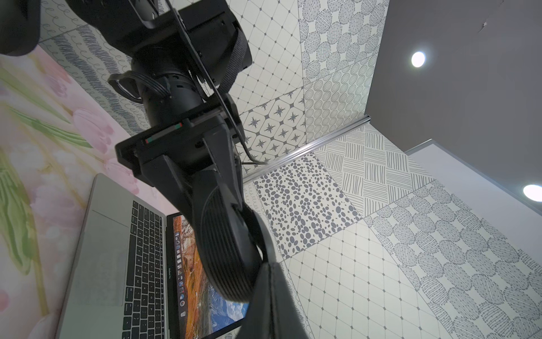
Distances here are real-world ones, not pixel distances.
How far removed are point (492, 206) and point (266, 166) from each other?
908mm

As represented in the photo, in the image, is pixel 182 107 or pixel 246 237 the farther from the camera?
pixel 182 107

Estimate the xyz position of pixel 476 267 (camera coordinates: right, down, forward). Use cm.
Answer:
(62.4, 28.4, 56.6)

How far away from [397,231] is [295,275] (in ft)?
1.278

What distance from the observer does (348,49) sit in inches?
27.69

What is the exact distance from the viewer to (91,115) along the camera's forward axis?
43.9 cm

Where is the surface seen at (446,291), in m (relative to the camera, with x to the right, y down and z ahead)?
(0.520, 0.342, 0.553)

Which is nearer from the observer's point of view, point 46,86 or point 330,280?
point 46,86

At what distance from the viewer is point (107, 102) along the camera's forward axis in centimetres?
53.6

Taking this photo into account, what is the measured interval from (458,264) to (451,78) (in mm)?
1468

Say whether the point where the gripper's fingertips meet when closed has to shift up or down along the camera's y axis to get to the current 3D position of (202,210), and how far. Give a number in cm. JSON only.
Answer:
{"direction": "up", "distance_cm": 2.7}

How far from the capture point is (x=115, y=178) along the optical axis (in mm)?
431

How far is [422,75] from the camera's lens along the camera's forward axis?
5.278 ft

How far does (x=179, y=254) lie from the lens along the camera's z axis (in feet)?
1.592

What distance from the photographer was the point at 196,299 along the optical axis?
42.8cm

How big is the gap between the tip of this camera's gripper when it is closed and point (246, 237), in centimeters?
2.0

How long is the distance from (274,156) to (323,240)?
0.420 meters

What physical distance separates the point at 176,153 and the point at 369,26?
815mm

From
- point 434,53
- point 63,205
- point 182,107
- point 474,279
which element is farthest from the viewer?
point 434,53

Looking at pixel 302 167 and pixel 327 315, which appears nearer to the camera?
pixel 327 315

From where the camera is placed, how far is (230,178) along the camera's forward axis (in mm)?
146

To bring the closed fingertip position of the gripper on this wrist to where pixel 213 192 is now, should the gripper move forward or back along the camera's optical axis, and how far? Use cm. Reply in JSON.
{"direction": "forward", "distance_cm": 1.9}

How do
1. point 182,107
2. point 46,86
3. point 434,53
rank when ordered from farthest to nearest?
point 434,53 → point 46,86 → point 182,107

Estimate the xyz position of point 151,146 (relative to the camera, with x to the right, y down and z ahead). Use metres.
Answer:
(-0.090, -0.014, 0.147)

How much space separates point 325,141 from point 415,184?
41.1 cm

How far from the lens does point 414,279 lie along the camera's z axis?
0.586 metres

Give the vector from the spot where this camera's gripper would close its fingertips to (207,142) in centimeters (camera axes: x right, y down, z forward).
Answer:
(-4.8, -6.7, 5.2)
